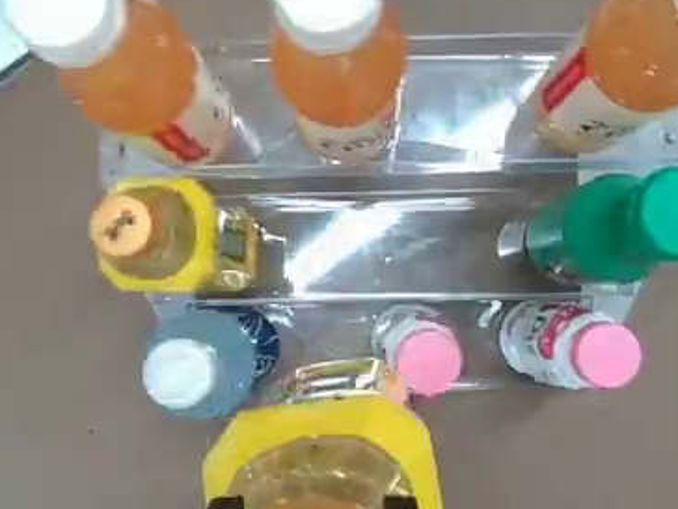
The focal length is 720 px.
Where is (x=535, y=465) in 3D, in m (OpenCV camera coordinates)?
(0.172, 0.184, 0.619)

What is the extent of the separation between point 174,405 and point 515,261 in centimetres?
28.4

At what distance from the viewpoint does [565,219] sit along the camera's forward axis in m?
0.43

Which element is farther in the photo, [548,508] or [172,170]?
[548,508]

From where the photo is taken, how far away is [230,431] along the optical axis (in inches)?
7.21

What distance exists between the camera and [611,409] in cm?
62.0

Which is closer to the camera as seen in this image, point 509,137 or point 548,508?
point 509,137

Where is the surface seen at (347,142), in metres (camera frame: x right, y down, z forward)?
(0.005, -0.058, 0.378)

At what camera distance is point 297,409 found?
183 mm

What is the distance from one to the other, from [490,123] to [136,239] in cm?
23.0

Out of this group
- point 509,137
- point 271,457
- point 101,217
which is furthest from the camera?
point 509,137

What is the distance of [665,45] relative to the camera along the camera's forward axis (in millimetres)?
297

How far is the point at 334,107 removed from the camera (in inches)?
12.72

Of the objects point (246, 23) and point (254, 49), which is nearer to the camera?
point (254, 49)

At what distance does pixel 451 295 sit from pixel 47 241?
1.183 feet

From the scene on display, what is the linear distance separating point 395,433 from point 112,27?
18.8 centimetres

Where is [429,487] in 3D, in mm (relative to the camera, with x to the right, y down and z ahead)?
(22, 58, 177)

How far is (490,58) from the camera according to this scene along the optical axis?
44.3 centimetres

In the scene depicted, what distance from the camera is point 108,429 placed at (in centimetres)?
63.5

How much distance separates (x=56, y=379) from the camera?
2.098ft

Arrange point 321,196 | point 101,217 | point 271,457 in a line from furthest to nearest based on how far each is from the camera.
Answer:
1. point 321,196
2. point 101,217
3. point 271,457

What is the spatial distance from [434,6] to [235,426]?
54.4cm

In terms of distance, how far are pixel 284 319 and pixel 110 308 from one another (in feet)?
0.52
